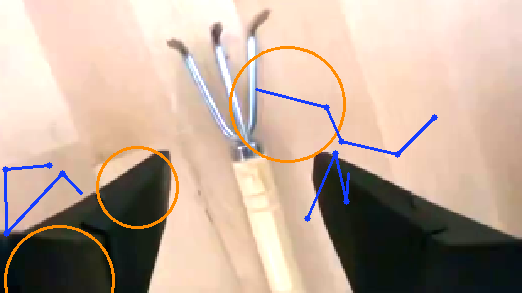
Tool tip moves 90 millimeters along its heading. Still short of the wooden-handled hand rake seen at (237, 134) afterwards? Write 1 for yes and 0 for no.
0

